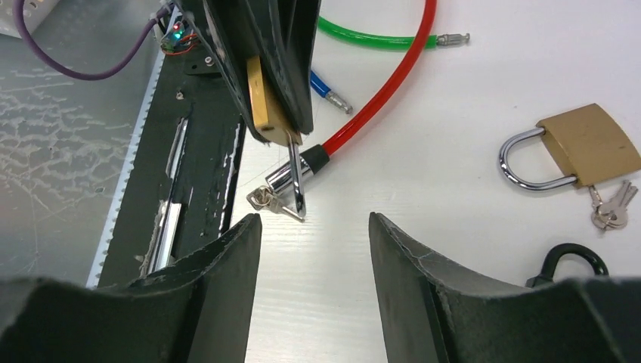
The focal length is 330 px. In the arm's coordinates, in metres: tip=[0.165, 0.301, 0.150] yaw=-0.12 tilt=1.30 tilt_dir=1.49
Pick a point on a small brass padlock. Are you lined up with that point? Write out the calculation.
Small brass padlock: pixel (588, 144)
Spot straight below the gripper: (339, 268)
Gap right in the picture ≈ 0.210 m
Gap up in the picture ≈ 0.094 m
Picture right, in the arm's axes = (cos(yaw), sin(yaw)) = (cos(-0.12), sin(-0.12)) = (0.993, -0.120)
Picture up, in the arm's axes = (-sin(yaw), cos(yaw)) = (0.120, 0.993)
Move = gap right × picture right + gap up × picture up = 0.210 × (0.993, -0.120) + 0.094 × (0.120, 0.993) = (0.220, 0.068) m
Target = tip + move = (0.165, 0.301) + (0.220, 0.068) = (0.385, 0.369) m
Distance to move = √(0.220² + 0.068²) = 0.230 m
Lined up (within 0.02 m)? 0.230 ≥ 0.02, so no
